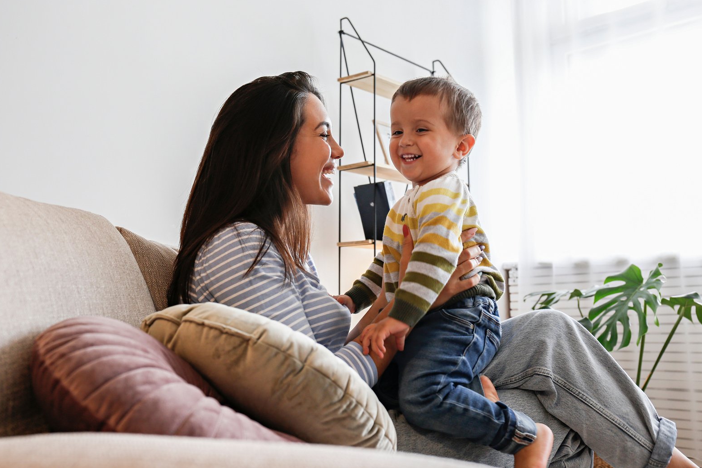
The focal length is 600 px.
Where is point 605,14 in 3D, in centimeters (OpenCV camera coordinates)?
(138, -119, 327)

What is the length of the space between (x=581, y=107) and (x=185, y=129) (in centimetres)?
215

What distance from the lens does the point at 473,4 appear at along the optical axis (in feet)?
12.6

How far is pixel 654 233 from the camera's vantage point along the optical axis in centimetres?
301

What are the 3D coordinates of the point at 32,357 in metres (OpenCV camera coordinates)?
(-0.34, 0.13, 0.64)

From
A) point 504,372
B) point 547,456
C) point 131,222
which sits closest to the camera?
point 547,456

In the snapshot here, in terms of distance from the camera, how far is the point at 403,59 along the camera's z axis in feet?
10.7

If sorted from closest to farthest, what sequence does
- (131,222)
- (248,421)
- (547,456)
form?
1. (248,421)
2. (547,456)
3. (131,222)

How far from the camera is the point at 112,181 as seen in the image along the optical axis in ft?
6.54

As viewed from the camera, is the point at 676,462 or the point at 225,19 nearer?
the point at 676,462

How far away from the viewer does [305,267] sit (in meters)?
1.38

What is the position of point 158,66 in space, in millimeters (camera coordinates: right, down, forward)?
(-703, -611, 2176)

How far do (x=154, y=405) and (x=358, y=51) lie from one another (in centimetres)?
284

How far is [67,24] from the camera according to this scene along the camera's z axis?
6.18 feet

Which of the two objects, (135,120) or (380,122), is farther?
(380,122)

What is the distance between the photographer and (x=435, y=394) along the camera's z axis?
1.12 m

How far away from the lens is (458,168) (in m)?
1.58

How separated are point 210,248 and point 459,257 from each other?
1.80 feet

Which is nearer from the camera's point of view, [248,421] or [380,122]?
[248,421]

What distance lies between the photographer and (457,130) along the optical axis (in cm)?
150

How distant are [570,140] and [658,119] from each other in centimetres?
44

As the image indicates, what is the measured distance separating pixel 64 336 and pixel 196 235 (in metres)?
0.61

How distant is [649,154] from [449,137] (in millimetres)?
2017
